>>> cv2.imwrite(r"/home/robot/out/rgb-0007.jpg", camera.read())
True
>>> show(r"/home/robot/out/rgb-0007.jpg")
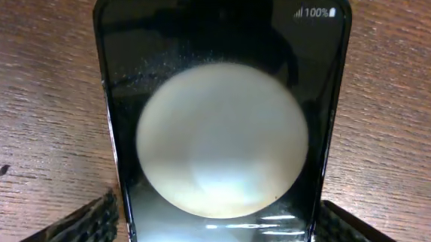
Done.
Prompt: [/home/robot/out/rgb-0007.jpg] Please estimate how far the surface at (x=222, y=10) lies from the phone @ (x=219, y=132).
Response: About 1.5 inches.

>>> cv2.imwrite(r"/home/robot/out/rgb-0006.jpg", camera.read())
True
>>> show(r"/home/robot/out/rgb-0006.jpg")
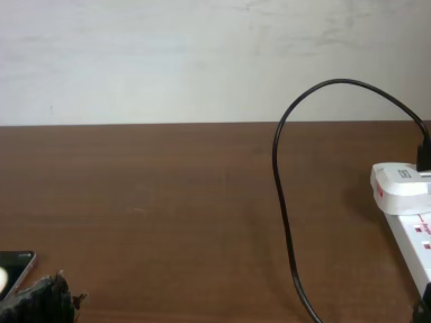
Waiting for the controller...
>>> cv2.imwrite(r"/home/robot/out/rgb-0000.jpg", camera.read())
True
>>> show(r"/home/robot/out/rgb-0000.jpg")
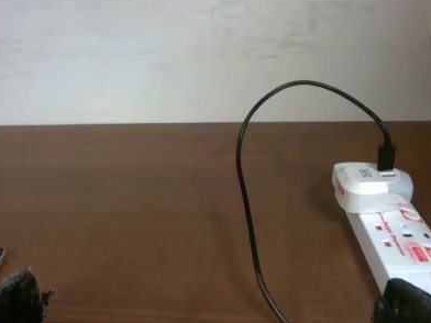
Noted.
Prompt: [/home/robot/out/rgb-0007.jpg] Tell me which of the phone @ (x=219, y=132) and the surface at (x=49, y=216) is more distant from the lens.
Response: Probably the surface at (x=49, y=216).

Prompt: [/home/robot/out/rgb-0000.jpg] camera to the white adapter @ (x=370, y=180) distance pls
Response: Maybe 13.9 inches.

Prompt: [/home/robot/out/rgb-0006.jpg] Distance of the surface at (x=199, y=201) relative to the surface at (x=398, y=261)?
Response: Approximately 8.8 inches.

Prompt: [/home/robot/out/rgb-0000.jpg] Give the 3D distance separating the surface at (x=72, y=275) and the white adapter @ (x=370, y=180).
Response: It comes to 11.7 inches.

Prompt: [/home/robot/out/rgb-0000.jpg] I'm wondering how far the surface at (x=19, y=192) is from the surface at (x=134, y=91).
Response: Roughly 9.8 inches in a straight line.

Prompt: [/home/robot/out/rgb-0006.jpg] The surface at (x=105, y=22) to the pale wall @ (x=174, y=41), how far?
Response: Looks like 4.2 inches.

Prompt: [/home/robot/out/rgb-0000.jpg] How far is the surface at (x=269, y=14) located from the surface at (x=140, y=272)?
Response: Straight line: 16.6 inches.

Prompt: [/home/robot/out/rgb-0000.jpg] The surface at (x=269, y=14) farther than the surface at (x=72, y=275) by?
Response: The surface at (x=269, y=14) sits 8.7 inches further back.

